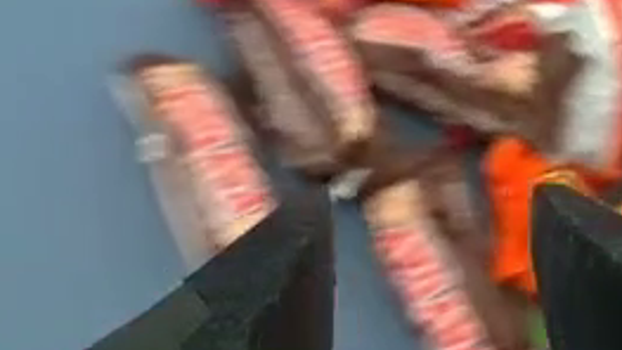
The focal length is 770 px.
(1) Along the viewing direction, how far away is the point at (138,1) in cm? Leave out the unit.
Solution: 31.2
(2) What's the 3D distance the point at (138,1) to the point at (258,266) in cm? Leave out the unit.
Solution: 25.4
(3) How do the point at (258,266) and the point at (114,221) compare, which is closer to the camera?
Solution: point at (258,266)
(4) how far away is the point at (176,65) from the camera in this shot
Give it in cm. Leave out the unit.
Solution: 27.9
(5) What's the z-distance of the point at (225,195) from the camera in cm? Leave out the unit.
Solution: 25.9
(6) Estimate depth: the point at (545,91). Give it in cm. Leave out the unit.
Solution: 25.4
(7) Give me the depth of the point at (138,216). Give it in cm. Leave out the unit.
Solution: 28.0
